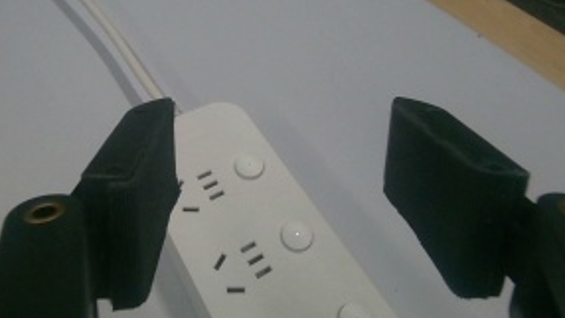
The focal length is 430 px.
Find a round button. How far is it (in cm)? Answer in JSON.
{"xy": [356, 315], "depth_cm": 17.6}
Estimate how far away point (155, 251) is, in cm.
7.9
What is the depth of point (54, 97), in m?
0.276
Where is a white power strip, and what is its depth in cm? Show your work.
Location: (277, 283)
Edges: (194, 301), (317, 209)
Size in the image = √((317 - 194)² + (301 - 209)²) = 154 px
Actual size ≈ 7.0 cm
Depth = focal length · actual size / size in the image = 430 · 7.0 / 154 = 19.5 cm
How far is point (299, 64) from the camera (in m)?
0.312
